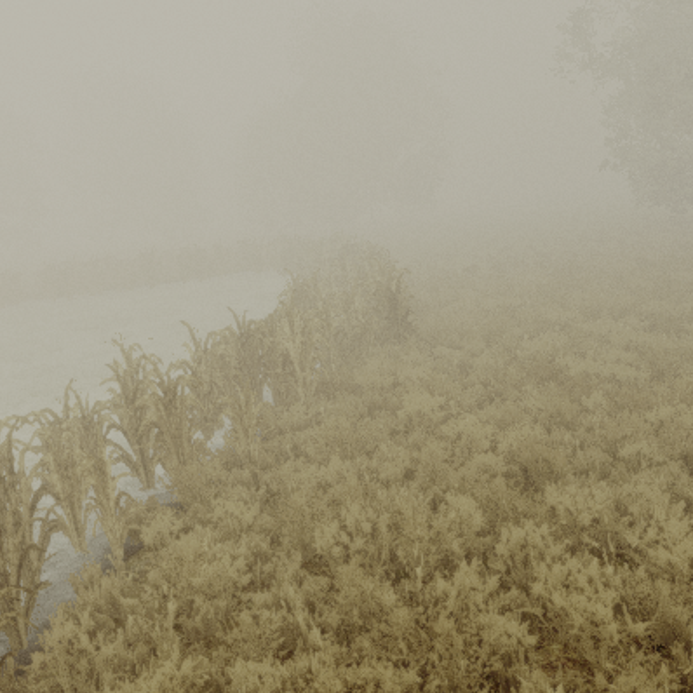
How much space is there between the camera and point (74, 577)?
5606mm

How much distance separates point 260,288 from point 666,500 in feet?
69.8

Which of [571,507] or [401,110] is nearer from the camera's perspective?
[571,507]

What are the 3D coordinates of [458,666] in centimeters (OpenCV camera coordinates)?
(76, 223, 439)

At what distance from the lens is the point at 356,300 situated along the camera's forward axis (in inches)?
490

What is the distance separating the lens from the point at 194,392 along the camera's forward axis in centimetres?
900

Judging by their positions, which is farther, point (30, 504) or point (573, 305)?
point (573, 305)

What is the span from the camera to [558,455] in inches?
262

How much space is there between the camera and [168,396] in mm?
7162

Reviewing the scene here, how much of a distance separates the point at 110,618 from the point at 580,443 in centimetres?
605

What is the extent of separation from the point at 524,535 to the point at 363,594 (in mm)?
1578

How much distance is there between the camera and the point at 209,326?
19382mm

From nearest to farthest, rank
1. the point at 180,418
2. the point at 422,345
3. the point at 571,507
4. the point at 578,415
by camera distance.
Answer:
the point at 571,507 → the point at 180,418 → the point at 578,415 → the point at 422,345

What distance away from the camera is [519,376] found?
956 cm

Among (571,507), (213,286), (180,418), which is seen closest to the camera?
(571,507)

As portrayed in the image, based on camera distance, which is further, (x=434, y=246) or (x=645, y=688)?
(x=434, y=246)

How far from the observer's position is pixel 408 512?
556 cm

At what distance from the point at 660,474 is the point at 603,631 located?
291 cm

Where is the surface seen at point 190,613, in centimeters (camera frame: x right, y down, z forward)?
(-149, 246, 547)

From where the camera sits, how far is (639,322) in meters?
12.8
